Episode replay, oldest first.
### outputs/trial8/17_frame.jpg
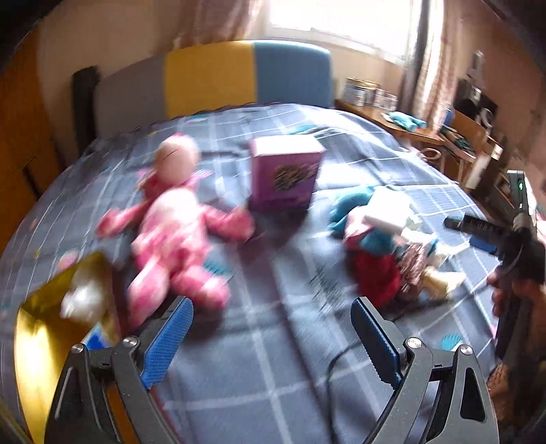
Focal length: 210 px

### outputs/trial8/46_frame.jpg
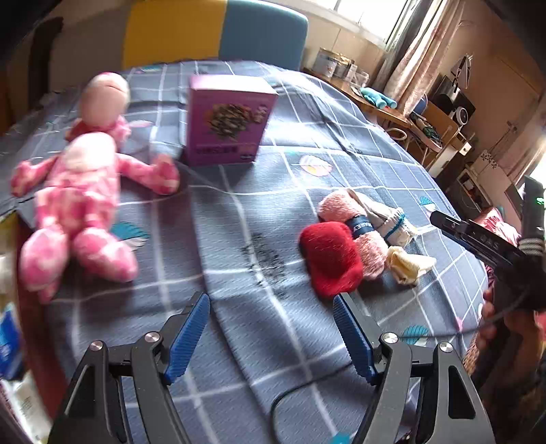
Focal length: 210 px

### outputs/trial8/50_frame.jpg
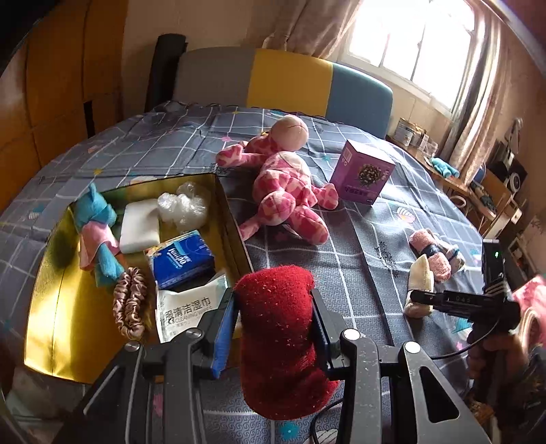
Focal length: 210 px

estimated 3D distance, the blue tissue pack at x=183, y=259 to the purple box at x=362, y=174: 353 millimeters
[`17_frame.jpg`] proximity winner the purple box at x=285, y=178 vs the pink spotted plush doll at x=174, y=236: The pink spotted plush doll
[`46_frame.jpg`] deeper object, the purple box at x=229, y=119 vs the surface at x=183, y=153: The surface at x=183, y=153
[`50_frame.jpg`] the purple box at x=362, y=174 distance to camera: 375 millimeters
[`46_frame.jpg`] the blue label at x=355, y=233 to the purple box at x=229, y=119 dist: 202 millimeters
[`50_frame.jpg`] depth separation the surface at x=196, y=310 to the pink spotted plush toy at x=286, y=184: 101 millimeters
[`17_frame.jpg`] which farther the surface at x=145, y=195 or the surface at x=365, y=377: The surface at x=145, y=195
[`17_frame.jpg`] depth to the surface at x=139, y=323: 205 millimeters
